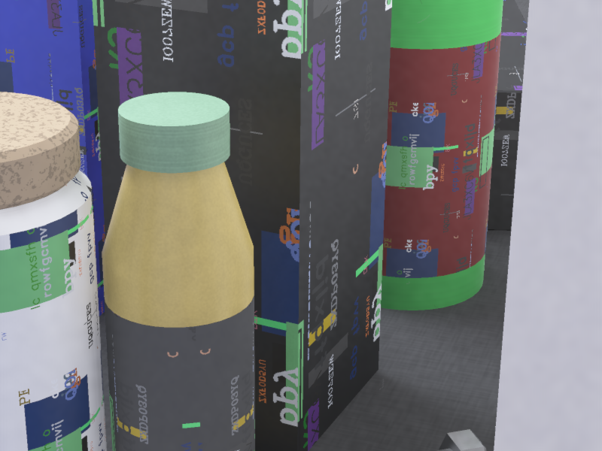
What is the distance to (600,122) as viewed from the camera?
289 mm

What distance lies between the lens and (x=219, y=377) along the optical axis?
0.365 metres

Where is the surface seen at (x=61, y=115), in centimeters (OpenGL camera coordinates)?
(-6.4, 2.9, -34.6)

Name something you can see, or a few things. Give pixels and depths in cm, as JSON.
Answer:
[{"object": "bottle", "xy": [178, 283], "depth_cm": 35.0}]

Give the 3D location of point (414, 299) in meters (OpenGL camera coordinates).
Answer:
(0.047, -0.031, -0.545)

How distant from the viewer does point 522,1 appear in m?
1.061

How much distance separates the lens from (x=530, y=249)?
12.08 inches

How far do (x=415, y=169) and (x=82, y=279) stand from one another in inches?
8.14

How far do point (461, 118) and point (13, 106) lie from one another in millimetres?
218

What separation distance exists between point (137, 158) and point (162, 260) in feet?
0.092

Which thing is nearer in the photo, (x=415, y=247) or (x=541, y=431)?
(x=541, y=431)

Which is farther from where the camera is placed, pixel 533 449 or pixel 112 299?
pixel 112 299

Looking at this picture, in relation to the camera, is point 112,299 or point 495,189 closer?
point 112,299

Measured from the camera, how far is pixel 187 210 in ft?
1.142

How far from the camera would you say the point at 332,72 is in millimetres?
407

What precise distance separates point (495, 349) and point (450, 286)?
0.138 feet

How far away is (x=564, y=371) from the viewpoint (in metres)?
0.314

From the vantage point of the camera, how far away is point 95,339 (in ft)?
1.188
